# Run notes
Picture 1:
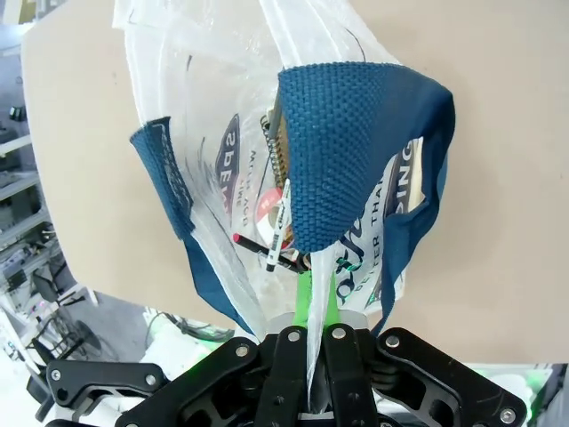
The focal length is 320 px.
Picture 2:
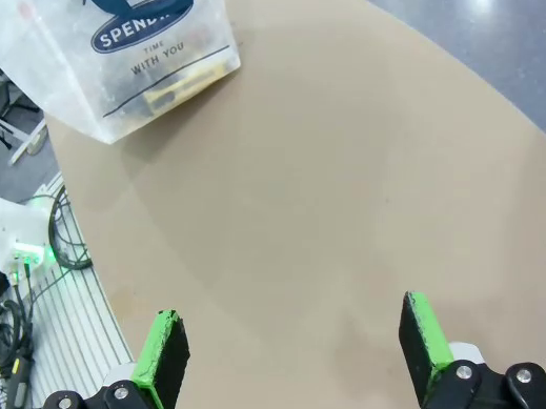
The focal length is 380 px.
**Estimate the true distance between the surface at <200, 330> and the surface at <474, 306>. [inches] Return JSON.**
{"answer_in": 12.4}

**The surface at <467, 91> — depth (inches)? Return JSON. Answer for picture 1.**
{"answer_in": 10.7}

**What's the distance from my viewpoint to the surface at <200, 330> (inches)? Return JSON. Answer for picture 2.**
{"answer_in": 17.2}

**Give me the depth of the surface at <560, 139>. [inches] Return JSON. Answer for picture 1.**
{"answer_in": 10.0}

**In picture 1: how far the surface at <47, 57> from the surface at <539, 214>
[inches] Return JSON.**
{"answer_in": 31.5}

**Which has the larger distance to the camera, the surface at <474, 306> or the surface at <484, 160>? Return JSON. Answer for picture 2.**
{"answer": "surface at <484, 160>"}

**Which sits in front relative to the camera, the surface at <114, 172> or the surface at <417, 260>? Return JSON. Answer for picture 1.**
{"answer": "surface at <417, 260>"}

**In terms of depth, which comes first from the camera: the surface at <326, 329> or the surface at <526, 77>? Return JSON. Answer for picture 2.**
{"answer": "surface at <326, 329>"}

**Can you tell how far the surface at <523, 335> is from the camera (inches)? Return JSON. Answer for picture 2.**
{"answer_in": 12.7}

